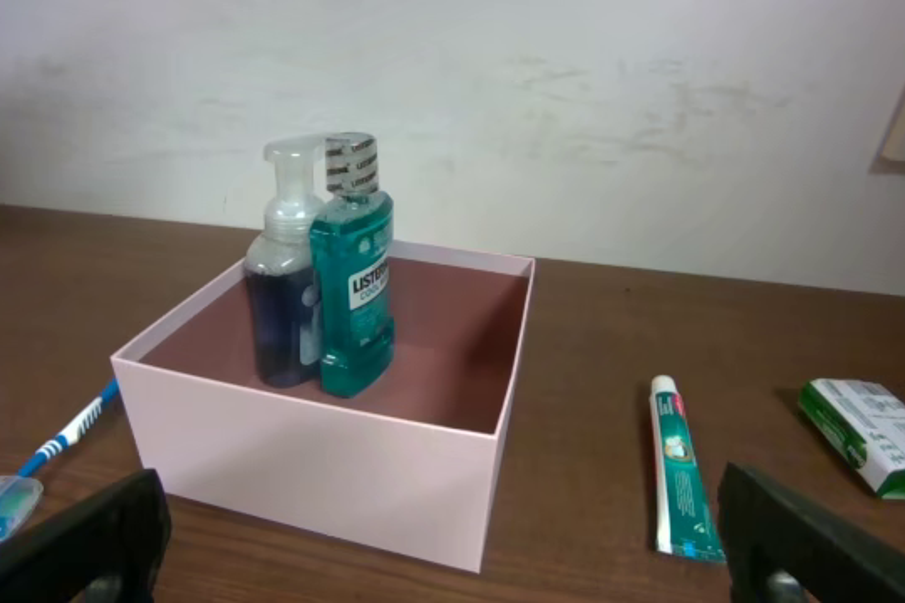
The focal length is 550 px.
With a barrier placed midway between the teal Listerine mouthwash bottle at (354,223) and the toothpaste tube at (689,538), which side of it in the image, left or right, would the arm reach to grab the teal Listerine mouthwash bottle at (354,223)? Left.
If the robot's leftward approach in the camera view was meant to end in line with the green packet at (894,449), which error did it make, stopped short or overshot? Overshot.
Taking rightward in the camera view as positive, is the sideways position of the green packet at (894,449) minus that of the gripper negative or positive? Positive.
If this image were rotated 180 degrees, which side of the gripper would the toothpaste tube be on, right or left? Left.
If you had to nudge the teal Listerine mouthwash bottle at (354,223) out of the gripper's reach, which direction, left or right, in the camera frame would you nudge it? Left.
